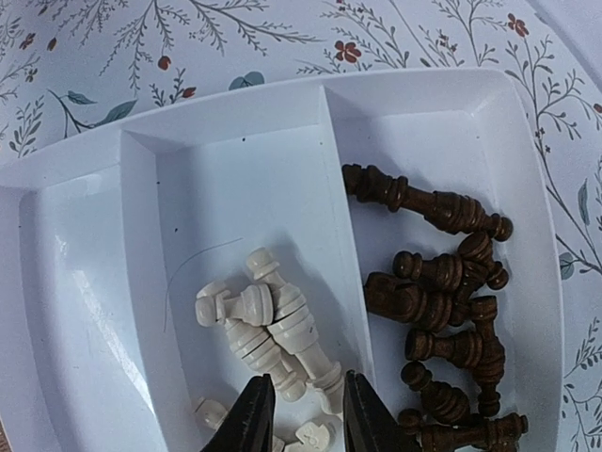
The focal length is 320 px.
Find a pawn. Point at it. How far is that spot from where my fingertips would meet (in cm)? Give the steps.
Where the fingertips would meet: pixel (306, 388), depth ≈ 9.3 cm
Pawn: pixel (400, 301), depth ≈ 11.6 cm
Forward = object depth - fingertip depth = 11.6 - 9.3 = 2.3 cm
Right of the fingertips ≈ 3.6 cm
Down from the fingertips ≈ -2.3 cm
Total distance = √(forward² + right² + down²) = √(2.3² + 3.6² + (-2.3)²) = 4.9 cm
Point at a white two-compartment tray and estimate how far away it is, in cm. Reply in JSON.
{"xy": [149, 206], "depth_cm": 12.6}
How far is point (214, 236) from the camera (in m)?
0.134
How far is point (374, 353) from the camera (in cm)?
12.6
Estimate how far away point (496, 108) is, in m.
0.120
